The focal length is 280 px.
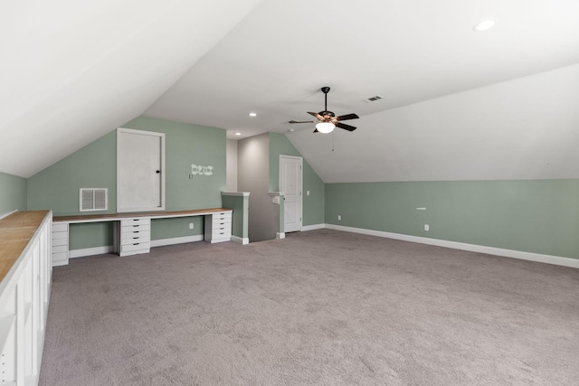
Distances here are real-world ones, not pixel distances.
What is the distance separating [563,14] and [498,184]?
3.64m

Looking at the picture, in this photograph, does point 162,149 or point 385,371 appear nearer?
point 385,371

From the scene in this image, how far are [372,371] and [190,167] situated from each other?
5.38 m

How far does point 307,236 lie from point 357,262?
2.49 meters

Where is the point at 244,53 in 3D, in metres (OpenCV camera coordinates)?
(-0.49, -1.54, 3.07)

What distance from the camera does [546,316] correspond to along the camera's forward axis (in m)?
2.75

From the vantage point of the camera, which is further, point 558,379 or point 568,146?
point 568,146

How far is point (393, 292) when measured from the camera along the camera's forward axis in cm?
335

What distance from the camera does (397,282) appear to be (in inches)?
146

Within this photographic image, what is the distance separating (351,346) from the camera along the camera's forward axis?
220 centimetres

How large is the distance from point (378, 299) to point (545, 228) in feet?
12.5

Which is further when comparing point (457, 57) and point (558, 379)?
point (457, 57)

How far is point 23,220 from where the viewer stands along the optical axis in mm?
2592

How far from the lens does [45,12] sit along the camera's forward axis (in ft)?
2.68

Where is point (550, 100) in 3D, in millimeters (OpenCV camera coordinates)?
(3511, -1241, 3746)

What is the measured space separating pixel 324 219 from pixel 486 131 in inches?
189

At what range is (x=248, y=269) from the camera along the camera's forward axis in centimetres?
421

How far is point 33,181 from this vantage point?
14.9ft

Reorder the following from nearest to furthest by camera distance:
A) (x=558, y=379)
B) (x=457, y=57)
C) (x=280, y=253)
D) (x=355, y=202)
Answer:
(x=558, y=379) < (x=457, y=57) < (x=280, y=253) < (x=355, y=202)

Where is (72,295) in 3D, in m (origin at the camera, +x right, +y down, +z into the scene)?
(-2.46, 1.16, 3.17)

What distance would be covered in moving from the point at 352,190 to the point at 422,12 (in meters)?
5.59

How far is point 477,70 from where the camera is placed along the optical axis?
344cm

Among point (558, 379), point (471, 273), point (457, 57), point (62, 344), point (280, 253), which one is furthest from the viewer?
point (280, 253)
